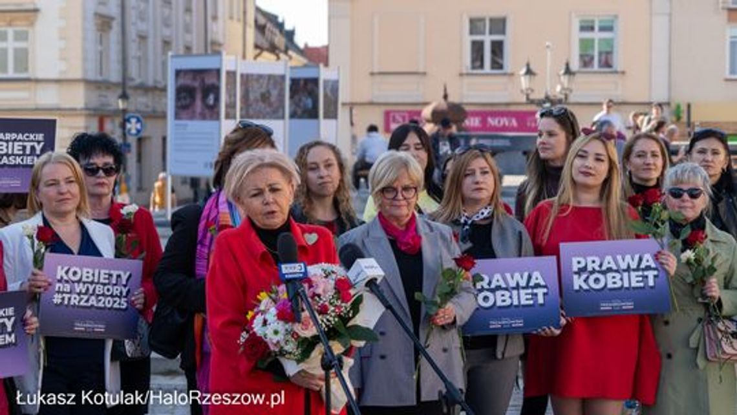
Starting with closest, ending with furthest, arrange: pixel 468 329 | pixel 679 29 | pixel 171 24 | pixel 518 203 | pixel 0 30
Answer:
pixel 468 329 < pixel 518 203 < pixel 679 29 < pixel 0 30 < pixel 171 24

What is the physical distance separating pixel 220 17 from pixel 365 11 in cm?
3197

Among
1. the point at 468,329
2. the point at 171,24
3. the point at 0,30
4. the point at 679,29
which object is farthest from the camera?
the point at 171,24

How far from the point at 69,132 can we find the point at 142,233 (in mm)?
41680

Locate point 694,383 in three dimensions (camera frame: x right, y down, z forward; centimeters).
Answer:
(165, 90, 667)

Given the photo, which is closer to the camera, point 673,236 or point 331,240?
point 331,240

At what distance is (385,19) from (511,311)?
29.3m

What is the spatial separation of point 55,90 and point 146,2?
8333 mm

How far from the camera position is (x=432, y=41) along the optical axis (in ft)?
116

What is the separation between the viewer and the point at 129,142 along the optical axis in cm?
4962

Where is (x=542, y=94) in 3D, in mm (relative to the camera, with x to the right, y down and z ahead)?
(4667, -3050, 35281)

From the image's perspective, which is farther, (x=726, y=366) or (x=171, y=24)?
(x=171, y=24)

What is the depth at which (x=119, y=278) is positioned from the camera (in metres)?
6.59

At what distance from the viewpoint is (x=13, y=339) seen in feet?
20.0

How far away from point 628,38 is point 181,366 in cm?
3019

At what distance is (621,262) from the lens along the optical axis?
21.6 ft

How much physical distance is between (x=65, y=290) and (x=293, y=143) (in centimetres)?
2208

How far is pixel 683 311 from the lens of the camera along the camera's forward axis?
669cm

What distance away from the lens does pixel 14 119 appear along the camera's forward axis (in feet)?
25.9

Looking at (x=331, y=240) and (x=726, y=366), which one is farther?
(x=726, y=366)

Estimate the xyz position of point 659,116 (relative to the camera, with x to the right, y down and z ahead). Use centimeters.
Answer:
(378, -118, 1703)

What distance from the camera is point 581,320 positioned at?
6.68 metres

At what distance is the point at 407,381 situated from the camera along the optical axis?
243 inches
